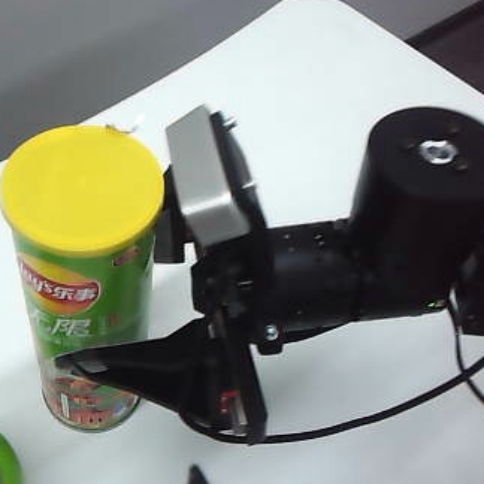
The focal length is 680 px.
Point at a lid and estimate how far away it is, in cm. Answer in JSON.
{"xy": [79, 187], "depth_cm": 29.6}
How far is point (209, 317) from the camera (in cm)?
31.5
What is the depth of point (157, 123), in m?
0.610
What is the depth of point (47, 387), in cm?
41.6
